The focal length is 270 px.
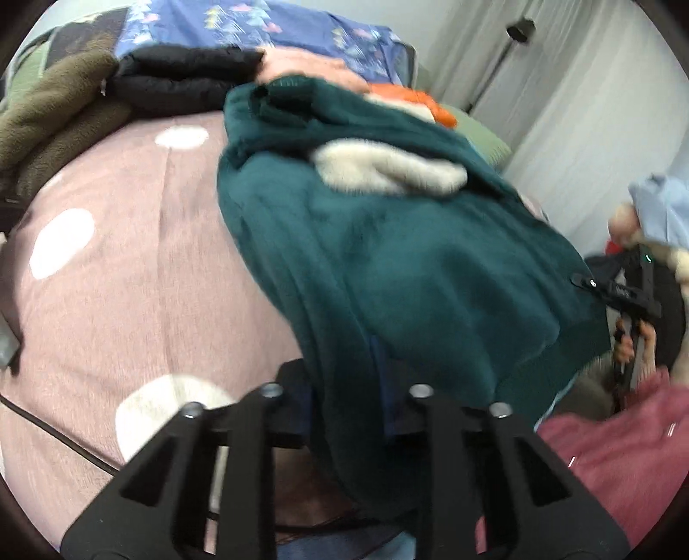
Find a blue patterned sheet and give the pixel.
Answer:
(267, 26)

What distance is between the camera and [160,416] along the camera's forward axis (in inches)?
3.16

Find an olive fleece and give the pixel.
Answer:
(51,116)

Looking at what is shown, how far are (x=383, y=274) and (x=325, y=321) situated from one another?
40mm

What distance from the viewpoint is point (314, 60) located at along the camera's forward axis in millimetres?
363

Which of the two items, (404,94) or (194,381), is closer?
(194,381)

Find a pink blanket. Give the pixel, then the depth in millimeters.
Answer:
[129, 280], 114 millimeters

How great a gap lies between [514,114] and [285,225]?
4.871 ft

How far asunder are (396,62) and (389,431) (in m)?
1.545

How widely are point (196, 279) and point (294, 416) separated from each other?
3.92 inches

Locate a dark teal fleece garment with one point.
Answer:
(387, 258)

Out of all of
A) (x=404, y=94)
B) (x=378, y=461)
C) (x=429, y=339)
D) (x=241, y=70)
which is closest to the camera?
(x=378, y=461)

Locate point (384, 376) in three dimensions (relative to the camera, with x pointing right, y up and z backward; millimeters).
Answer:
(15, -35, -86)

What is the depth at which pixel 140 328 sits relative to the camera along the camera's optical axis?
10.2 cm

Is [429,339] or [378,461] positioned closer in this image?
[378,461]

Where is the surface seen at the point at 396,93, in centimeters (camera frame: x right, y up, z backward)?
(12.4, 41.6, -49.0)

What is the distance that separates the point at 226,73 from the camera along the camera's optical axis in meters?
0.267

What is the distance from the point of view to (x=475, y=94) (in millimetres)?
1139

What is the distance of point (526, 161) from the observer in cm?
98.2

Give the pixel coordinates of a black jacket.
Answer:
(180, 82)

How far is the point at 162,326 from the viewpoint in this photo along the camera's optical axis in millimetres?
108

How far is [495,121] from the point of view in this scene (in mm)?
1078
